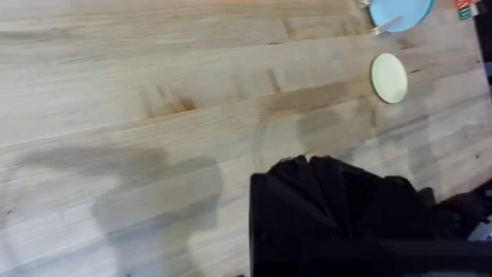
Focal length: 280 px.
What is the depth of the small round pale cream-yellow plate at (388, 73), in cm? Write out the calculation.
Physical size: about 11.1 cm
Edges: (381, 55), (397, 102)
Size in pixels = sqrt((397 - 381)^2 + (102 - 55)^2) = 50 px
Depth = focal length * physical size / size in pixels = 280 * 11.1 / 50 = 62.2 cm
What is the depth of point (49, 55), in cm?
35.8
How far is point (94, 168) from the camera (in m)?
0.367
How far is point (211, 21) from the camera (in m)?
0.461
